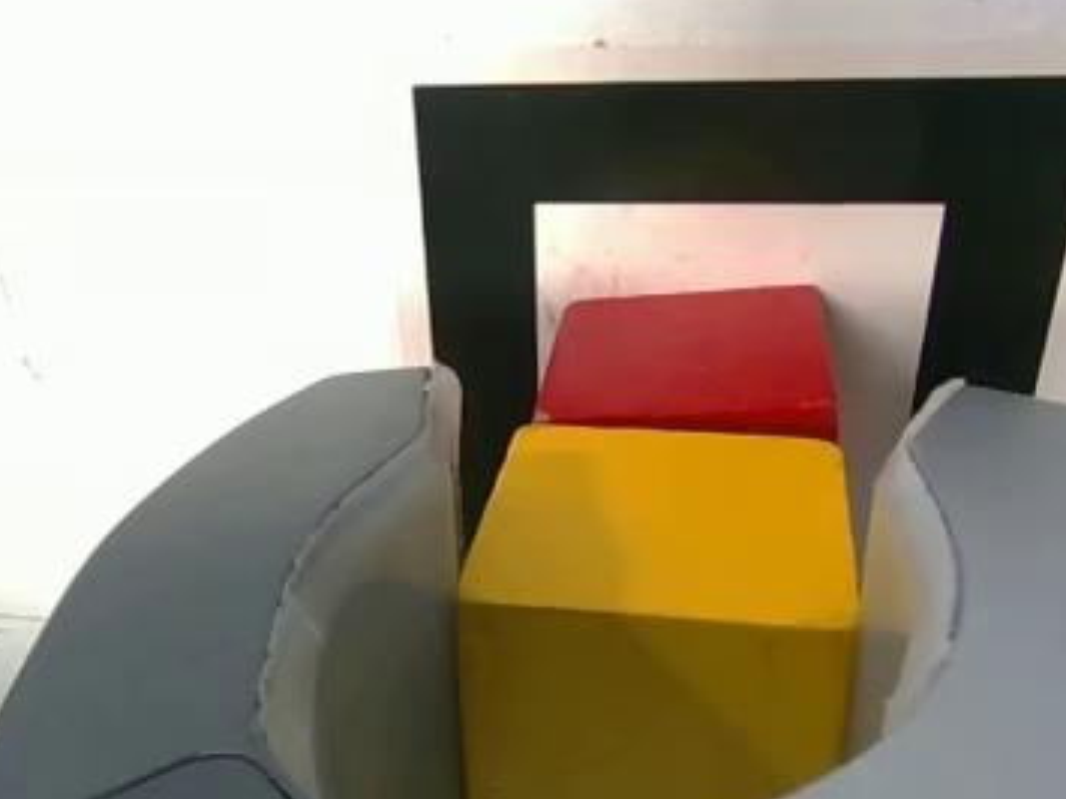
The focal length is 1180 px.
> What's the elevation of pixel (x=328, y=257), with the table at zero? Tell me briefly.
It's 0.0 cm up.
